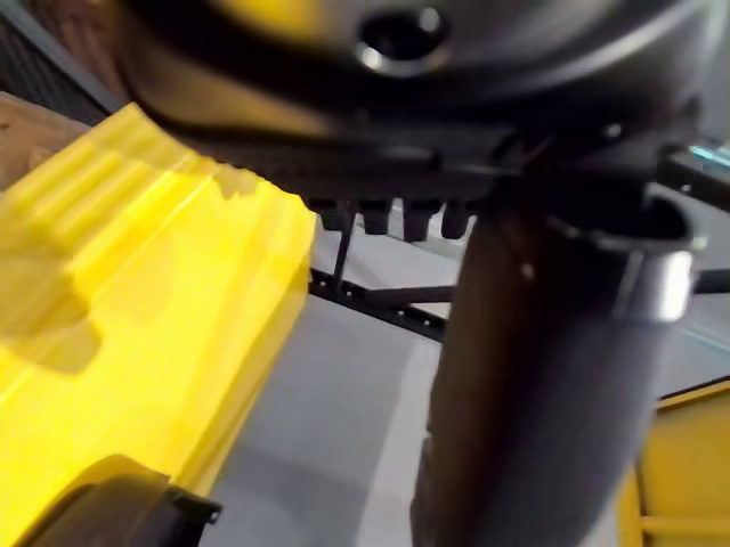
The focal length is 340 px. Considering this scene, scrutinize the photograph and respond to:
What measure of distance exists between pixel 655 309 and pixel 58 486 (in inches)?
8.27

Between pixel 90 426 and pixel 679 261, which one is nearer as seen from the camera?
pixel 679 261

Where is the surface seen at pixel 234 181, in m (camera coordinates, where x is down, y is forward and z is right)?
(-0.070, 0.213, -0.092)

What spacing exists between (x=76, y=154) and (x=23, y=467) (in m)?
0.131

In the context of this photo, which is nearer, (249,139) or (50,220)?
(249,139)

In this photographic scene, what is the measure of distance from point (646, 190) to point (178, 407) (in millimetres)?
299

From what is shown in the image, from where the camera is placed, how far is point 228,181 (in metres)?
0.206

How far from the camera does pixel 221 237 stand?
8.82 inches

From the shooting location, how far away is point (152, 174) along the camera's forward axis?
0.152m

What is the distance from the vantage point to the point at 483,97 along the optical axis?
0.044 metres

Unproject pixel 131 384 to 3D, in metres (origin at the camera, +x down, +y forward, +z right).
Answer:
(0.048, 0.180, -0.132)

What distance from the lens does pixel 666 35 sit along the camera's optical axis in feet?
0.132

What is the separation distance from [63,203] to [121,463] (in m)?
0.145

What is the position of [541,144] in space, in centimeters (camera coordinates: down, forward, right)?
(-2.1, 4.8, 2.2)

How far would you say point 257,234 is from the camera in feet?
0.933

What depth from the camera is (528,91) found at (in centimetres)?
4.3

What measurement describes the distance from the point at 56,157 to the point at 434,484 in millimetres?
204

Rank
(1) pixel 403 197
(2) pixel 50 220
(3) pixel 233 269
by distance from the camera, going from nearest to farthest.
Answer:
(1) pixel 403 197 → (2) pixel 50 220 → (3) pixel 233 269

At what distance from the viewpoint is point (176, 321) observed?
0.205 metres

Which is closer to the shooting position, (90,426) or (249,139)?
(249,139)

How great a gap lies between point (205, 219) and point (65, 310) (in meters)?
0.089

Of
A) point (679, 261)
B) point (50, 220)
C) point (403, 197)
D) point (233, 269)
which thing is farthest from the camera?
point (233, 269)

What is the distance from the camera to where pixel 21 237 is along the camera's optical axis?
124 mm
